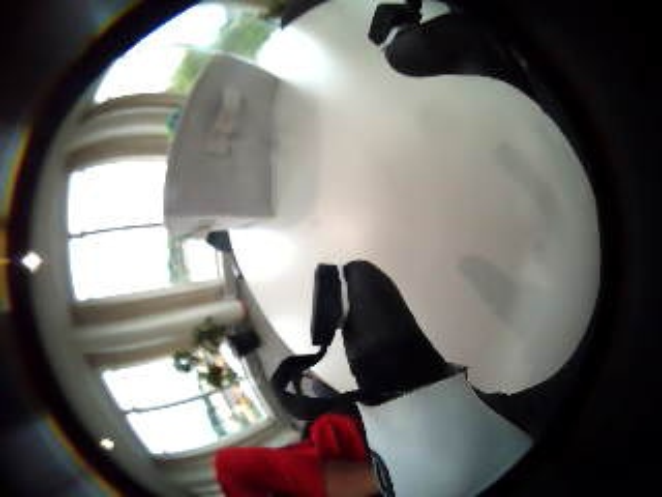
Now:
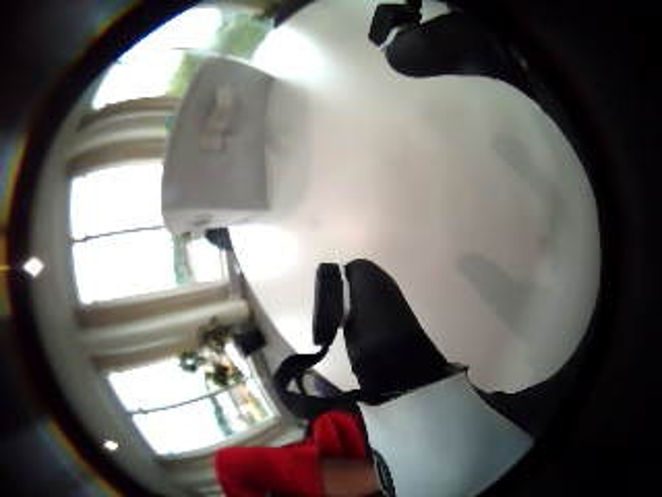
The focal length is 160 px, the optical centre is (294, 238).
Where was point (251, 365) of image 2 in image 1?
[245, 366]
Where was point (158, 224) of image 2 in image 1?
[156, 222]
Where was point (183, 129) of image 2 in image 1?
[188, 131]
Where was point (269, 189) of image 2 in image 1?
[274, 194]
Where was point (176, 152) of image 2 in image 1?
[181, 154]
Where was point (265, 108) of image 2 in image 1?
[271, 112]
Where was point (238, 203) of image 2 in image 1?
[243, 208]
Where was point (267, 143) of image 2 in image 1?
[272, 148]
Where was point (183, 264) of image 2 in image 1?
[178, 263]
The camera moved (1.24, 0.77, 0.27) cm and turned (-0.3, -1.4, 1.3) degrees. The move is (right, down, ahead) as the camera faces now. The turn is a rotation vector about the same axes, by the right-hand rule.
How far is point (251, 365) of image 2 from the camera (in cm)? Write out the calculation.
In image 1: (245, 366)
Lens distortion: too large to triangulate
Depth by eye ≈ 210.0 cm
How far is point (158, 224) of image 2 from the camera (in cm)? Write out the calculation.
In image 1: (156, 222)
Lens distortion: too large to triangulate
Depth by eye ≈ 192.4 cm
